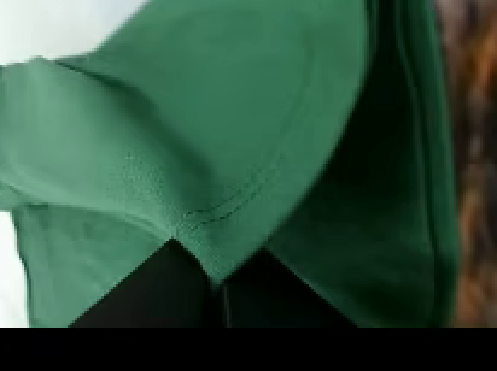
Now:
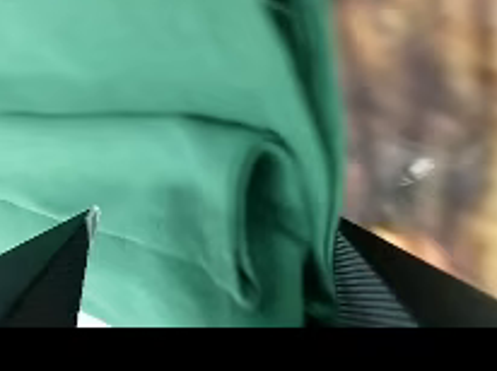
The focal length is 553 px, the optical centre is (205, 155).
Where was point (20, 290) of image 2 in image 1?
on the gripper
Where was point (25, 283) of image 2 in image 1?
on the gripper
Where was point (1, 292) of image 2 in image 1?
on the gripper
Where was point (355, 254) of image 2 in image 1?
on the gripper
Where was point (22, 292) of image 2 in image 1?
on the gripper
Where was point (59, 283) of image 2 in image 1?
on the gripper
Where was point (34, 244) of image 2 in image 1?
on the gripper
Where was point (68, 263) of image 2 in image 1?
on the gripper
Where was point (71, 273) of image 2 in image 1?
on the gripper
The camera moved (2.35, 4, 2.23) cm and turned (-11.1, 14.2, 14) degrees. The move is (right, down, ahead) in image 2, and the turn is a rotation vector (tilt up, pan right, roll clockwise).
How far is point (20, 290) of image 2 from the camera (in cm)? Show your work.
Same point in image 1: it moves with the camera, so can't triangulate
Depth ≈ 13.7 cm
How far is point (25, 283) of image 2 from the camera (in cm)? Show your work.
Same point in image 1: it moves with the camera, so can't triangulate
Depth ≈ 14.0 cm
